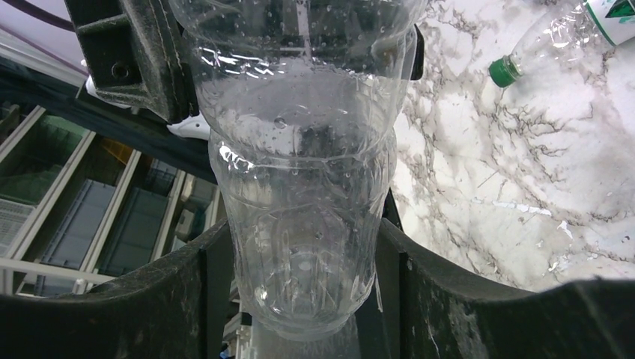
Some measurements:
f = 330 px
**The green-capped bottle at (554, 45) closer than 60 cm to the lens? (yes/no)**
Yes

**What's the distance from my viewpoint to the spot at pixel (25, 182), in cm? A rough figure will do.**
189

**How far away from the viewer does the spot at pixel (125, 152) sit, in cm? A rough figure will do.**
237

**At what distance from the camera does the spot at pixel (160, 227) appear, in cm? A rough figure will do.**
208

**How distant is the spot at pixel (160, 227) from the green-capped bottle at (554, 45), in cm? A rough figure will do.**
220

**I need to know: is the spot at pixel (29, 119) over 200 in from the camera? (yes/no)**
No

